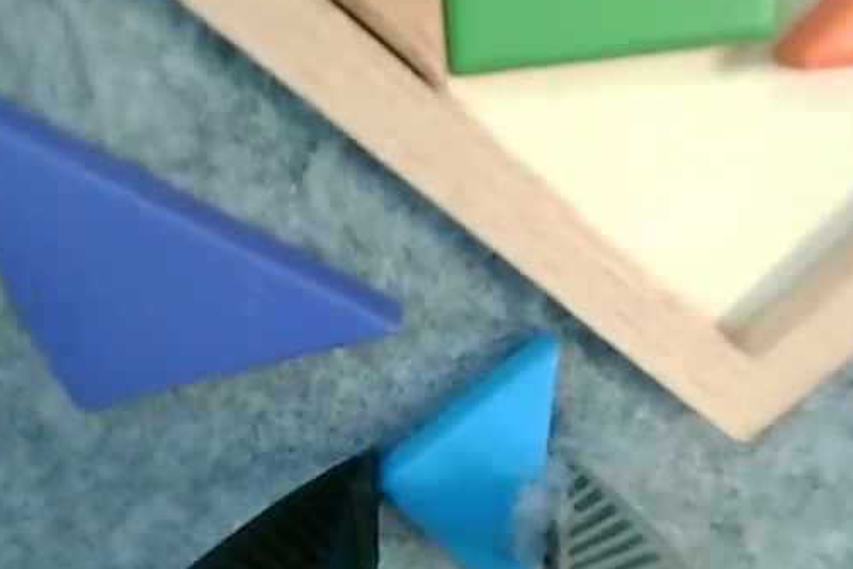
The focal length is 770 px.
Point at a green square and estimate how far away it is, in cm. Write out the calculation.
Position in the image: (598, 2)
Endpoints: (444, 11), (782, 11)
Apparent size = 782 - 444 = 338 px
Real size ≈ 3.5 cm
Depth = focal length × real size / apparent size = 770 × 3.5 / 338 = 8.0 cm
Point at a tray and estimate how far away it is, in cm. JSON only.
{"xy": [430, 170], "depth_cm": 9.1}
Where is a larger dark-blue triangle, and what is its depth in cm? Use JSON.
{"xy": [123, 281], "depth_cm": 9.9}
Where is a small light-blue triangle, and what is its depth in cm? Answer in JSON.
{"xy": [471, 459], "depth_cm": 11.2}
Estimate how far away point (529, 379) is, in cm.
10.6
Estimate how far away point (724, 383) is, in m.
0.103
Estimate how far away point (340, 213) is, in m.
0.103
